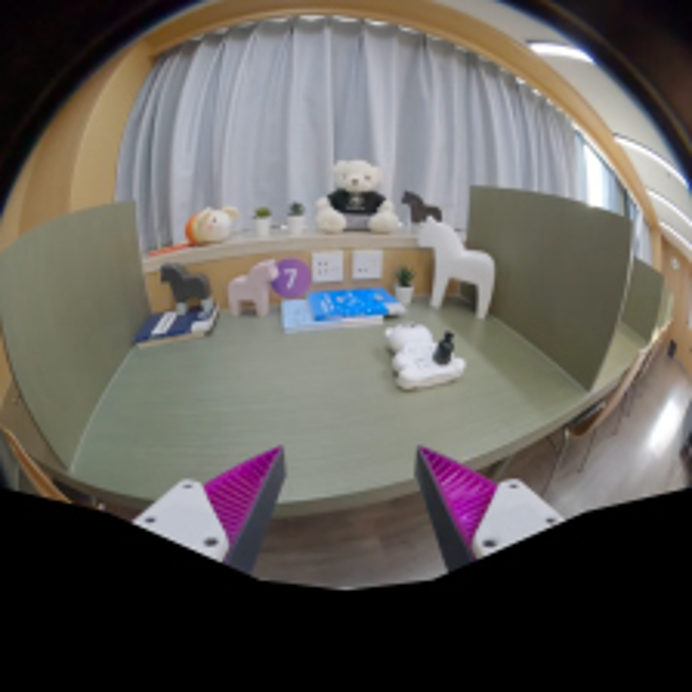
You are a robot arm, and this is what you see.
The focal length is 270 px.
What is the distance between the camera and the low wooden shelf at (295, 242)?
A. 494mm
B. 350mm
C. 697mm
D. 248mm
C

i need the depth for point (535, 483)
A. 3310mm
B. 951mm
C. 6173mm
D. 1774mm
B

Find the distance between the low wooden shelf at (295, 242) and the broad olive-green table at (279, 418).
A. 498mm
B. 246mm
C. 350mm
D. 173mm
A

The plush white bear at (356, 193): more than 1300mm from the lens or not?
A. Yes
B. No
B

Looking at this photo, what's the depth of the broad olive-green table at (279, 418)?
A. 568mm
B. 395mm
B

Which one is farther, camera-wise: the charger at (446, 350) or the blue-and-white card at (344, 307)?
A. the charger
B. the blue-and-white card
B

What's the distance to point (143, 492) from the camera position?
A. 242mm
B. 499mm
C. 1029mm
A

